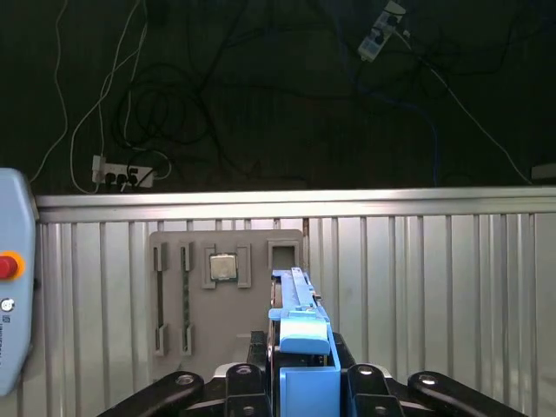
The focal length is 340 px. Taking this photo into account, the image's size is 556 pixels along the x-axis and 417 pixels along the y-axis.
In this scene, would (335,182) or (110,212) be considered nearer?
(110,212)

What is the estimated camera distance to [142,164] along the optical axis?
130.7 centimetres

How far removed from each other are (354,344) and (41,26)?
5.254 ft

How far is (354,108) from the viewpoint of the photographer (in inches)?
51.79

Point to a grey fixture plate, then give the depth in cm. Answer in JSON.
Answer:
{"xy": [187, 296], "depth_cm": 45.8}

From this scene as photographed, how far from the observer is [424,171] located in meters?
1.32

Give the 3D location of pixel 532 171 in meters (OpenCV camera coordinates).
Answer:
(0.995, -0.163, 1.330)

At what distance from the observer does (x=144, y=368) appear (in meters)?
0.47

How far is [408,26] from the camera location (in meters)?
1.31

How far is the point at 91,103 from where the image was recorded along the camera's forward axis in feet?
4.30

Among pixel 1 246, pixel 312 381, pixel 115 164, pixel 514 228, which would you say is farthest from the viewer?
pixel 115 164

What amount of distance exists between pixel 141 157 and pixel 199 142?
0.23 metres

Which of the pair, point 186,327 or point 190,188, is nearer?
point 186,327

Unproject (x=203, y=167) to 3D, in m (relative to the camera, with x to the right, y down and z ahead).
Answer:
(-0.283, -0.175, 1.309)

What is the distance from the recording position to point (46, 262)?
1.544 feet

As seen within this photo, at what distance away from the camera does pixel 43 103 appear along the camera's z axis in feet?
4.30

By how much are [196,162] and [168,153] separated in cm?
11.6

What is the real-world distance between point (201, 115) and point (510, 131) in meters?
1.20

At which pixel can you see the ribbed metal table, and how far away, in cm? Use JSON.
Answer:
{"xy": [435, 287], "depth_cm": 47.8}

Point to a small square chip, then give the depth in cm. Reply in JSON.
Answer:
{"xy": [223, 267], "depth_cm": 45.2}
